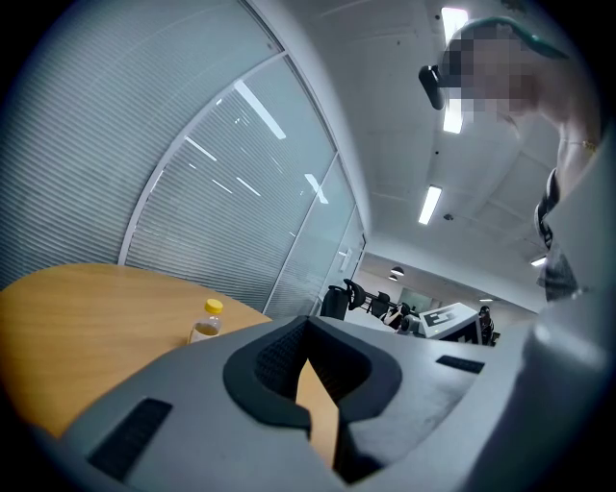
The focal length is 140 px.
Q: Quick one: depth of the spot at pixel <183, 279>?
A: 26.0 in
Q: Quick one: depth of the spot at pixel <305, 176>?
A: 47.9 in
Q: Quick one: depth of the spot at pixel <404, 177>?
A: 96.6 in
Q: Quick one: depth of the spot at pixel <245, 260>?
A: 39.1 in
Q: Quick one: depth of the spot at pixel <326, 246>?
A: 75.8 in
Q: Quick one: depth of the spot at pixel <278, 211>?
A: 43.4 in
